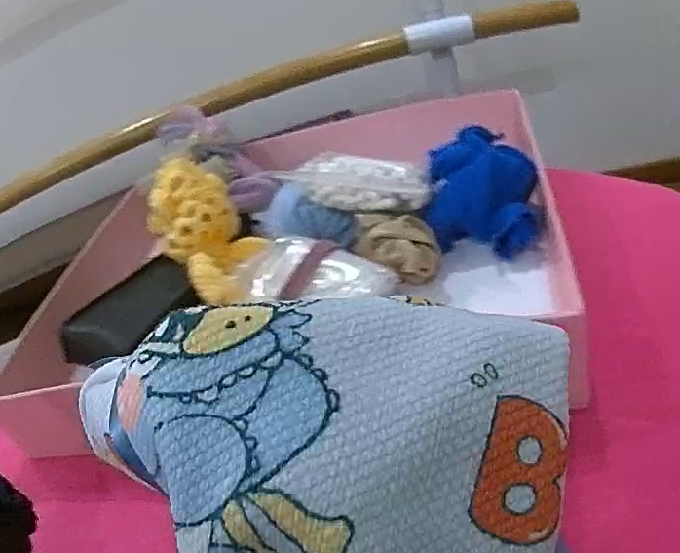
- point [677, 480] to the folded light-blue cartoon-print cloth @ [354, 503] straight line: 149 mm
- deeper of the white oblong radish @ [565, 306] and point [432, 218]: not found
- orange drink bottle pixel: not in frame
